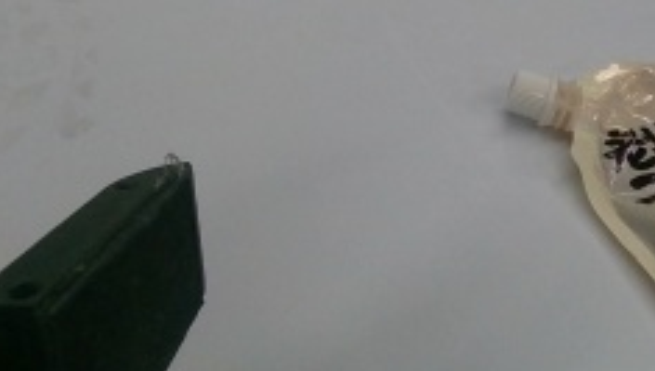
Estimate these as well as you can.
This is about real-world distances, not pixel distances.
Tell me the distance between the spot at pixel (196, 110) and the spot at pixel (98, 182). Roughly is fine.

5 cm

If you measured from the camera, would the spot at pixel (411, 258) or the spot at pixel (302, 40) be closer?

The spot at pixel (411, 258)

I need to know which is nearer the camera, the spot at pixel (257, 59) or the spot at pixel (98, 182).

The spot at pixel (98, 182)

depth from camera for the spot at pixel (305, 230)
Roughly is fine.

21 cm

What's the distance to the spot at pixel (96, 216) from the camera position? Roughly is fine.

8 cm

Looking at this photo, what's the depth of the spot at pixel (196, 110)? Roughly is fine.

25 cm

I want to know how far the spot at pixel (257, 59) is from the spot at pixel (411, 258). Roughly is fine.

12 cm

